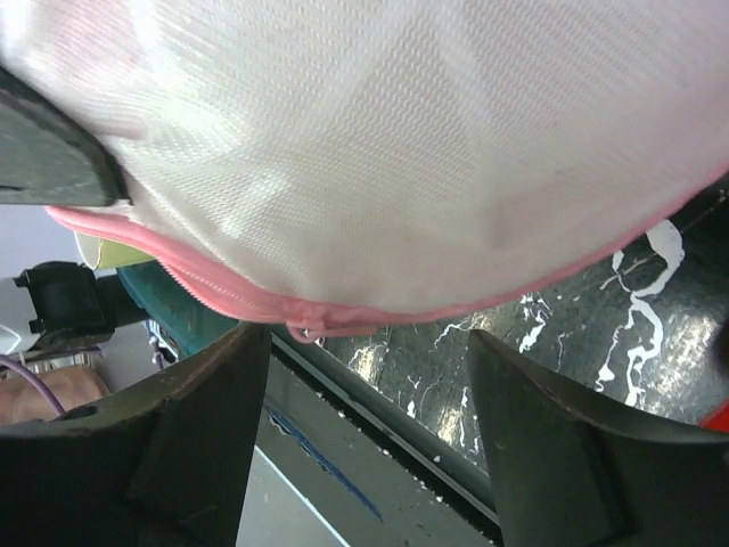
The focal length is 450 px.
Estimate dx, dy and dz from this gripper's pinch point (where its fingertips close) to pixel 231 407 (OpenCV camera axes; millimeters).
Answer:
(-32, 13, -39)

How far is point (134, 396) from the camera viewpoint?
0.088 m

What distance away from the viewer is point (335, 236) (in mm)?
93

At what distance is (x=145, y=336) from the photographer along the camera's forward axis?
0.634 m

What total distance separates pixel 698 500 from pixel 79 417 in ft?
0.294

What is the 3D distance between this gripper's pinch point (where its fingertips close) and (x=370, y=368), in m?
0.190

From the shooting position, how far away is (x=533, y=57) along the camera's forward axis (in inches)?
2.79

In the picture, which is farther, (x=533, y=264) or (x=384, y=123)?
(x=533, y=264)

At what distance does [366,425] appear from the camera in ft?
1.155

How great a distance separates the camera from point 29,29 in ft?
0.233

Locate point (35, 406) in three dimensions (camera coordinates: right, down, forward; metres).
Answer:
(-0.580, 0.223, 0.768)

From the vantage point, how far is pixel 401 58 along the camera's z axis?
0.070 metres

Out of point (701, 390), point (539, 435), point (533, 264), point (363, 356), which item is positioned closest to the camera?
point (539, 435)

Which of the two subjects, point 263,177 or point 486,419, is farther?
point 486,419

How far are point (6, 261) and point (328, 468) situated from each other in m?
0.648

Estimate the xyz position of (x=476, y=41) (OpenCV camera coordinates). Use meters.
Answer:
(0.017, -0.037, 0.068)

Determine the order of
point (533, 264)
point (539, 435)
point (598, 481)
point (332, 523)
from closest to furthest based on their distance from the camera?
point (598, 481)
point (539, 435)
point (533, 264)
point (332, 523)

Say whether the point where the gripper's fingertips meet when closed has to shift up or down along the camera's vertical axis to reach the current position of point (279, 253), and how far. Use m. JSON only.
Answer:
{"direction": "up", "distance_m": 0.025}

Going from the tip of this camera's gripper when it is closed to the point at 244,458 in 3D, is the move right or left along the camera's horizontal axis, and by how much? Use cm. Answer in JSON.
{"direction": "left", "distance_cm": 3.2}

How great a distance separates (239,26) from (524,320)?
0.699ft

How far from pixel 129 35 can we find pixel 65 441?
6.0 centimetres

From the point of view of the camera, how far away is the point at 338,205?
0.287ft

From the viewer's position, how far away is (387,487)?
342mm

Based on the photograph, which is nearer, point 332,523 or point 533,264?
point 533,264

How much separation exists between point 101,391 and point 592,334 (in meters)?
0.826

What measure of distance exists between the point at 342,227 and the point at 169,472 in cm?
5.5

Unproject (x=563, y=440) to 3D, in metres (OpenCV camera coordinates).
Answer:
(0.033, 0.027, 0.075)
